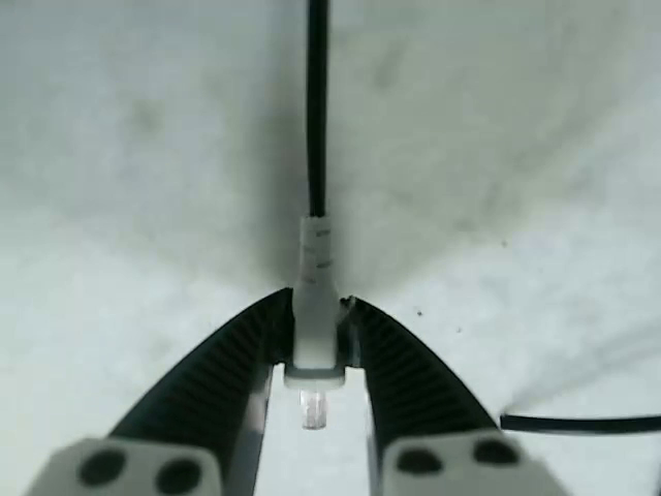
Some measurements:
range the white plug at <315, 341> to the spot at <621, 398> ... 5.1 in
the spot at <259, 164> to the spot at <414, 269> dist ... 2.1 in
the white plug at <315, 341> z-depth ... 4.7 in
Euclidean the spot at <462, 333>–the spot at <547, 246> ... 1.4 in
